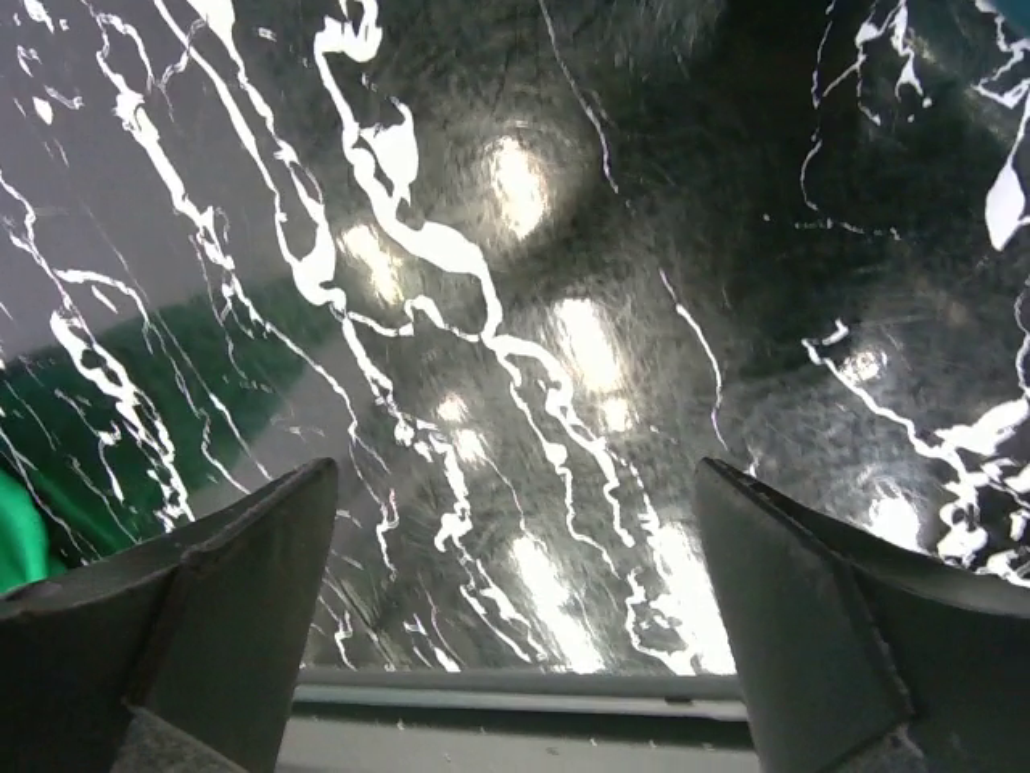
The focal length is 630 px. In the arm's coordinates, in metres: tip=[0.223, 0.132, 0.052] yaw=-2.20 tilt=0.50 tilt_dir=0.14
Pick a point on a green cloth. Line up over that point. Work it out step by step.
Green cloth: pixel (26, 559)
Spot straight below the gripper: (567, 392)
Offset right in the picture ≈ -0.289 m
Offset up in the picture ≈ -0.146 m
Picture right, in the arm's axes = (cos(yaw), sin(yaw)) = (cos(-2.20), sin(-2.20)) = (-0.589, -0.808)
Picture up, in the arm's axes = (-sin(yaw), cos(yaw)) = (0.808, -0.589)
Move = offset right * picture right + offset up * picture up = -0.289 * (-0.589, -0.808) + (-0.146) * (0.808, -0.589) = (0.052, 0.320) m
Target = tip + move = (0.223, 0.132) + (0.052, 0.320) = (0.275, 0.452) m
Length of the move = sqrt(0.052^2 + 0.320^2) = 0.324 m
Lined up already (within 0.02 m)? 0.324 >= 0.02, so no
